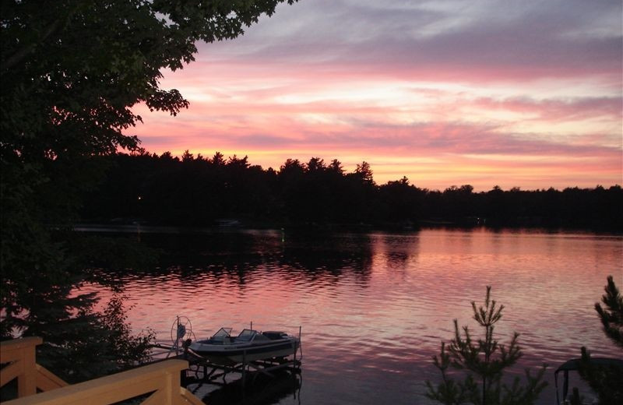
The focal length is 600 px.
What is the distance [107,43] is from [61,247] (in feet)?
21.6

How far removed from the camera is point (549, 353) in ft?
126

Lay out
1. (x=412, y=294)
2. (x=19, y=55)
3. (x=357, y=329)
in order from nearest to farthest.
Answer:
(x=19, y=55), (x=357, y=329), (x=412, y=294)

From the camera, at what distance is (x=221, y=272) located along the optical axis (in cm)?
7512

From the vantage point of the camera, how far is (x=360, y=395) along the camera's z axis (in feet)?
92.7

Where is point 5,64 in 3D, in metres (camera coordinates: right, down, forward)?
(-4.38, -1.98, 8.54)

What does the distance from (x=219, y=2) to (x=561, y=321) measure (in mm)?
47810

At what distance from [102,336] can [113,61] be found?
31.2 feet

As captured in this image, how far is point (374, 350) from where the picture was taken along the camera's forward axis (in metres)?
38.1

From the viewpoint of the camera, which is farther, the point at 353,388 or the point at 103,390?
the point at 353,388

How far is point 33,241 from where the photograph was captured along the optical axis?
859cm

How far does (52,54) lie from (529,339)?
132 feet

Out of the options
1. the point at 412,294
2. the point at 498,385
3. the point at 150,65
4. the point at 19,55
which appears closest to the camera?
the point at 19,55

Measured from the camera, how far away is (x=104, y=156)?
13836 mm

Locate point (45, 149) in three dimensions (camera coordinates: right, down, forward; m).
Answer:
(-5.11, -1.03, 11.47)

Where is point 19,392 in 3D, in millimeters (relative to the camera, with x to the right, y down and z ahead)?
(-3025, 1975, 6188)

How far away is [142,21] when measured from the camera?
30.1 feet

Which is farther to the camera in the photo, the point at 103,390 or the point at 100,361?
the point at 100,361

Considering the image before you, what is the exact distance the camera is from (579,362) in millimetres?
11203

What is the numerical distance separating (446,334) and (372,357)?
33.1ft

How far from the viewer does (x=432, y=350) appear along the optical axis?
38.8m

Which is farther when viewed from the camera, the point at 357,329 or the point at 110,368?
the point at 357,329

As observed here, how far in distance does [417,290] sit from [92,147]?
57322 mm
